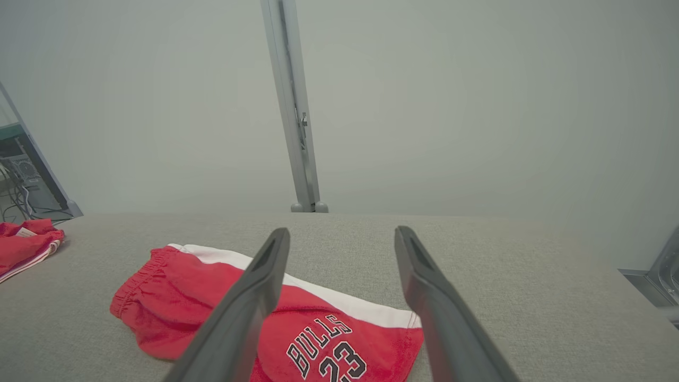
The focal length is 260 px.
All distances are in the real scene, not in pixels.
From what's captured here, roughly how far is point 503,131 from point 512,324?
499mm

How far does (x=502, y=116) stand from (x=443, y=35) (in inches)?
8.63

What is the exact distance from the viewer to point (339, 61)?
597 mm

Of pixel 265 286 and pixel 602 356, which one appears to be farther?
pixel 602 356

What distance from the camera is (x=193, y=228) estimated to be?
0.468m

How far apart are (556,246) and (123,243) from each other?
2.233 ft

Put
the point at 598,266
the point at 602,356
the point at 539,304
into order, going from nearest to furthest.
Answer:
the point at 602,356 < the point at 539,304 < the point at 598,266

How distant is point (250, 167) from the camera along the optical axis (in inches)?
30.38

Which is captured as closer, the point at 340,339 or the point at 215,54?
the point at 340,339

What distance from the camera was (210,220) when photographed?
0.499m

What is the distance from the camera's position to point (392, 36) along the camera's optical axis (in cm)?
55.2

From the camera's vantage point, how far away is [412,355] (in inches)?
8.77

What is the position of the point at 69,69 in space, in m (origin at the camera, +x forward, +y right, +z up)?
(0.716, -0.775, 0.415)

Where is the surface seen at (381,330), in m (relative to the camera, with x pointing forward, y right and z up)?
(0.257, 0.042, -0.115)

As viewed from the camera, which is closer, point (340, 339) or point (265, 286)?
point (265, 286)

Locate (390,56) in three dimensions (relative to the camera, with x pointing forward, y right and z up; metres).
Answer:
(0.571, 0.113, 0.343)

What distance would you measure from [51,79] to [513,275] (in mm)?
1258

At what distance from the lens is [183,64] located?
0.655 m

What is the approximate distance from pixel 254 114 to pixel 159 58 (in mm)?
278

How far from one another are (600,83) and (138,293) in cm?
84.6

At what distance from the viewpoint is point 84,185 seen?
951 millimetres

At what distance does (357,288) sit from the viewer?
309 mm

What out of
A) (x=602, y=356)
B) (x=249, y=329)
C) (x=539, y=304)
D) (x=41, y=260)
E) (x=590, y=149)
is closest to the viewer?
(x=249, y=329)
